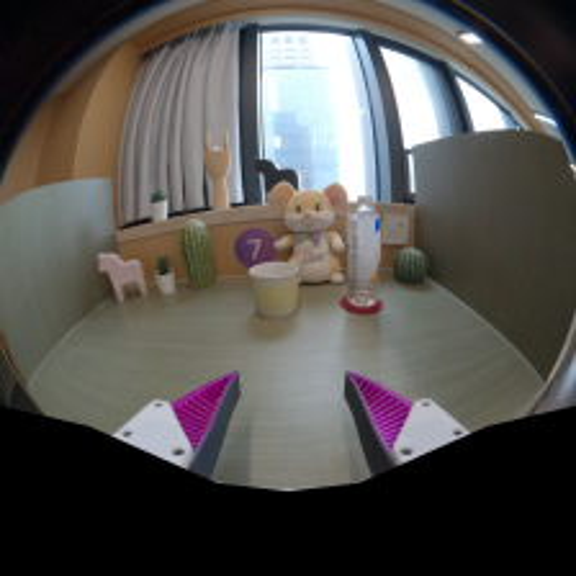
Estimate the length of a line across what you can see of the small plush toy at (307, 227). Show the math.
Physical span ≈ 22.0 cm
Endpoints: (307, 191), (307, 281)
Span in the image = 281 - 191 = 90 px
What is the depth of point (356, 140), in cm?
107.0
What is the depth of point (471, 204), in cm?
33.5
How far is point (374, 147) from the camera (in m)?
1.09
